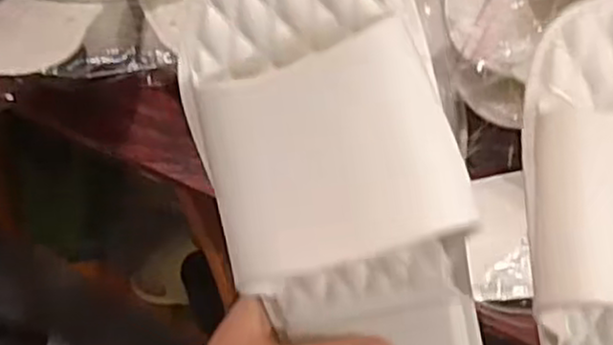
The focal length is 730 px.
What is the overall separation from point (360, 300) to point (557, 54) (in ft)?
0.46

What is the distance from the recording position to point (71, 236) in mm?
1208

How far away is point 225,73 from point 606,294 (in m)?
0.19

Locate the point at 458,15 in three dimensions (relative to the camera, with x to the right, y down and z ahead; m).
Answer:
(0.103, -0.105, 0.496)

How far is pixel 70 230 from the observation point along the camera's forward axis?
1206mm

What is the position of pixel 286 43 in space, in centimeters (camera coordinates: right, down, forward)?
(-0.8, -5.4, 31.4)

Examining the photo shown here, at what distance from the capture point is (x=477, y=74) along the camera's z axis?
48.8 cm

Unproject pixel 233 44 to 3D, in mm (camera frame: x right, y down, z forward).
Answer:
(-30, -54, 320)

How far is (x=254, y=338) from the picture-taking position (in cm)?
33.6

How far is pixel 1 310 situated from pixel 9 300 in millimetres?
53

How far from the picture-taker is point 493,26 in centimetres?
48.1

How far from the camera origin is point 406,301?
0.32 meters

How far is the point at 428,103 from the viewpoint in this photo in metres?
0.28

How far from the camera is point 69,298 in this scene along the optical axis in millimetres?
1215

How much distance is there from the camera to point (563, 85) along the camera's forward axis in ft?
1.04
